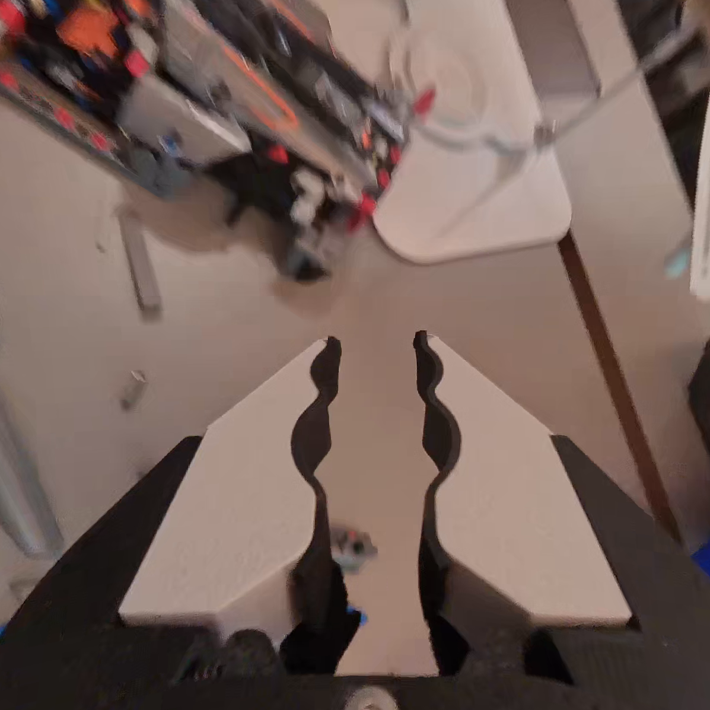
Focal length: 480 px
what depth is the spot at (576,597) at
In centimetres, please. No need to be exact. -> 6 cm
How much distance lies between the spot at (219,403) and the spot at (576,597), point to point in centimetres? No need to be exact. -> 19 cm
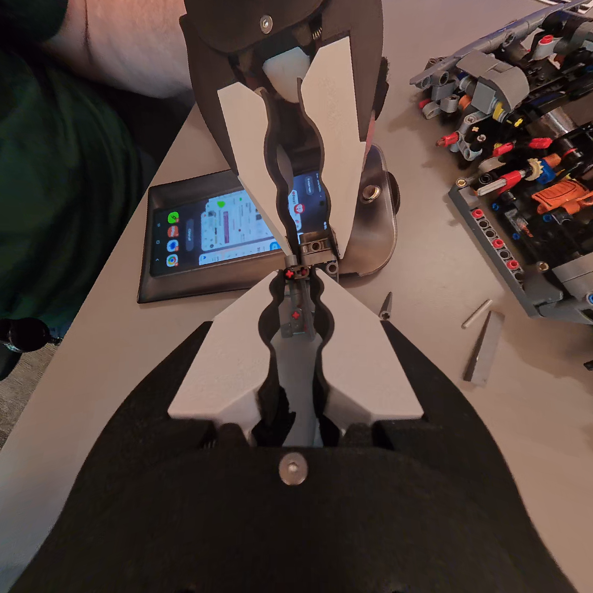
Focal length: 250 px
what depth is the spot at (30,466) at
In centimetres, please. No need to be exact. -> 20 cm
How much distance lies between the spot at (268,169) and the spot at (237,412), point to point in centimetres? No need to be exact. -> 13 cm
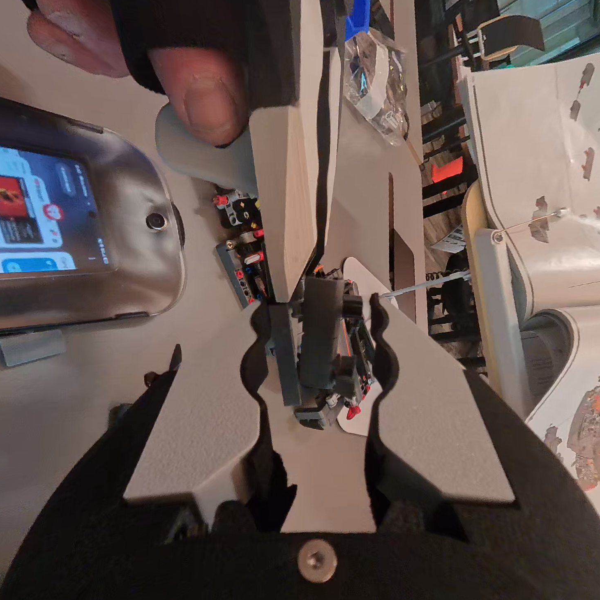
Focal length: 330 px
what depth is the spot at (225,214) at
In centimetres, please. No need to be exact. -> 29 cm
How much distance lies between the spot at (187,270) and the spot at (234,258), point to point in centimetres? No need to be exact. -> 4 cm
